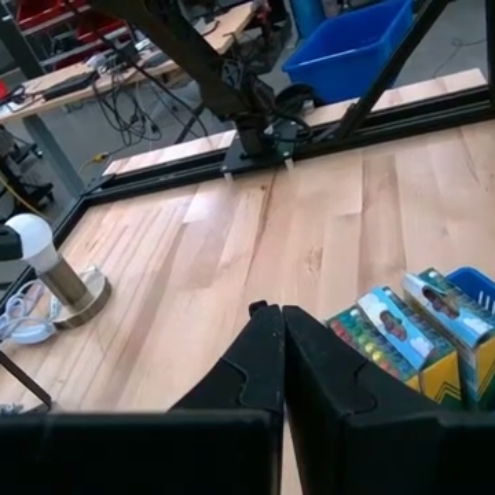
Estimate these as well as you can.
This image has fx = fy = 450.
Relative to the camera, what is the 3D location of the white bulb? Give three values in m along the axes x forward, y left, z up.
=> (0.545, 0.257, 0.030)
